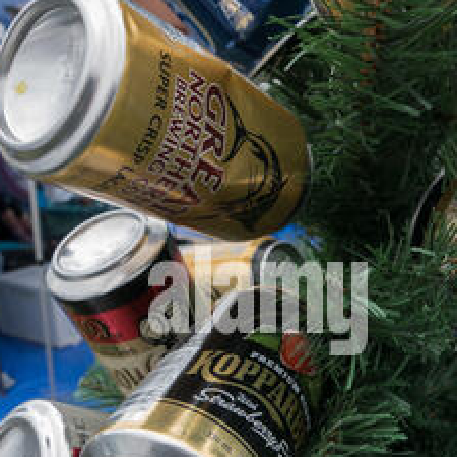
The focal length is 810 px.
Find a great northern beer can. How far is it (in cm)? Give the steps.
Location: (141, 118)
Edges: (3, 45), (299, 200)
Size in the image = sqrt((299 - 3)**2 + (200 - 45)**2) = 334 px
Actual size ~ 11.2 cm
Depth = focal length * actual size / size in the image = 810 * 11.2 / 334 = 27.2 cm
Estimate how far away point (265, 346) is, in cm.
29.9
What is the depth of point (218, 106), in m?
0.28
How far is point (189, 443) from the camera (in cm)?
26.5
